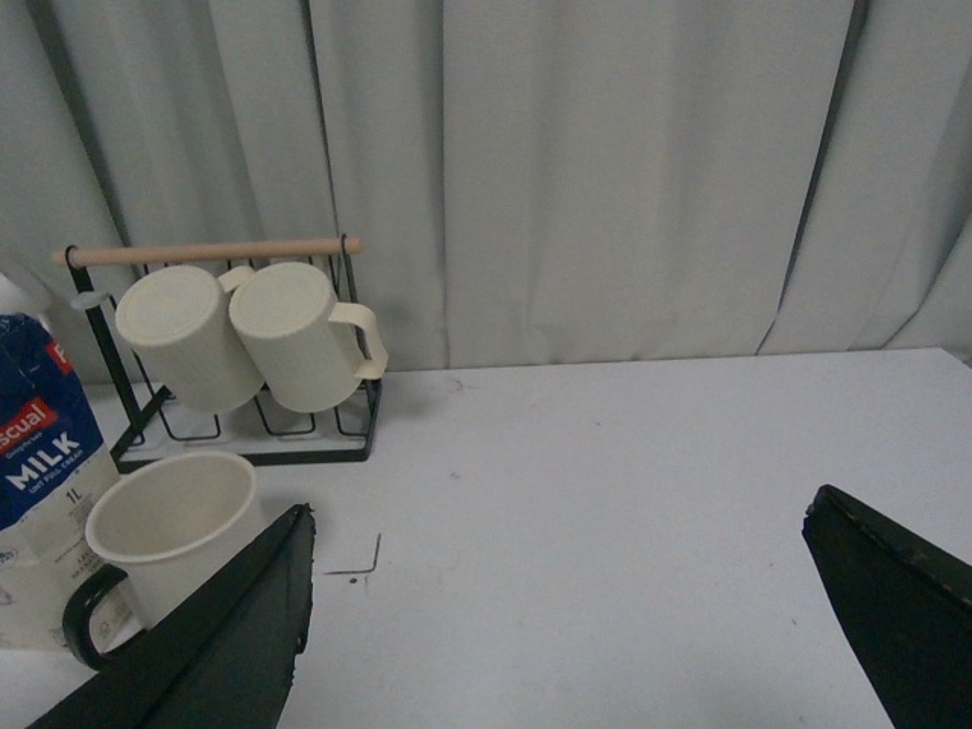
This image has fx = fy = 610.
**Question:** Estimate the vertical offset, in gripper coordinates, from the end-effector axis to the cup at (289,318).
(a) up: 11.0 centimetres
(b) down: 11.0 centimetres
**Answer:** b

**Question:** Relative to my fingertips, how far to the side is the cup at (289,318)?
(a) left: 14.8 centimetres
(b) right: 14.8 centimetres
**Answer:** a

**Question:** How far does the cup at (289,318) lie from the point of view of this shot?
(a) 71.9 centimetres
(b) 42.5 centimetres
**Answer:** b

